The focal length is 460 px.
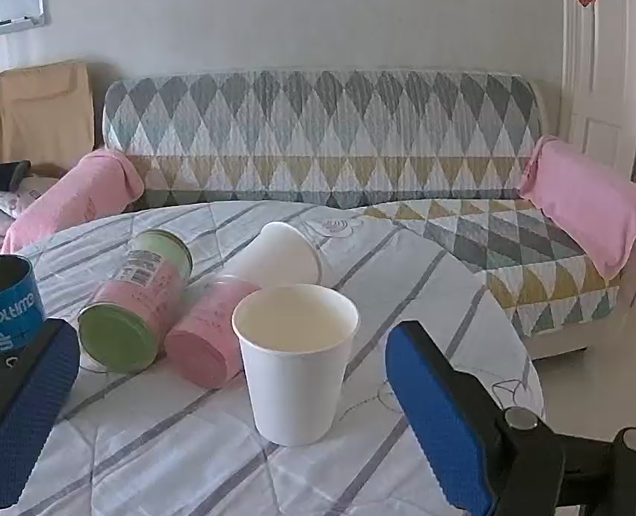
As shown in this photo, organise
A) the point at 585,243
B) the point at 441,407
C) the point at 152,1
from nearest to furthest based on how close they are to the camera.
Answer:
the point at 441,407
the point at 585,243
the point at 152,1

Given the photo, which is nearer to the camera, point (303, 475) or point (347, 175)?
point (303, 475)

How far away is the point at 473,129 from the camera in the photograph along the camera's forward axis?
1499 millimetres

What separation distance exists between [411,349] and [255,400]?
7.01 inches

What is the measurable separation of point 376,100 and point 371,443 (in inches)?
53.16

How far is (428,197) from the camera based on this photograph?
1.53 metres

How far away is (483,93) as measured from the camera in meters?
1.51

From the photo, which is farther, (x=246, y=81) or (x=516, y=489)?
(x=246, y=81)

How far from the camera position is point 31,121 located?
54.90 inches

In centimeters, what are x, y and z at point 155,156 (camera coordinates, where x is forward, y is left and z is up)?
(139.2, 52.1, 32.5)

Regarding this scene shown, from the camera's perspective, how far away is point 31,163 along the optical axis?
1.43 metres

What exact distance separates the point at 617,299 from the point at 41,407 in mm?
1447

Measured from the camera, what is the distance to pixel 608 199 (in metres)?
1.15

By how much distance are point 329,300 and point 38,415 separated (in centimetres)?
21.2

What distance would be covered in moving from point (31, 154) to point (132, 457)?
1.58m

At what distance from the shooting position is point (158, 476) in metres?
0.25

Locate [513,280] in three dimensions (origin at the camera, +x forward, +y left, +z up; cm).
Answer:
(112.5, -51.1, -6.8)

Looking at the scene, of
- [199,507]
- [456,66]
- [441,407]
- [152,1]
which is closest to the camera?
[441,407]

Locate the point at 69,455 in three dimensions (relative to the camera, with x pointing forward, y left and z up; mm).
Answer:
(248, 153, -134)

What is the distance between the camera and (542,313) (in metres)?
1.12

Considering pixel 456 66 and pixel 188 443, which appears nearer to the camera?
pixel 188 443

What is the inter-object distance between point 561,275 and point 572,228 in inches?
10.43

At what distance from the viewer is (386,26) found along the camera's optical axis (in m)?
1.50
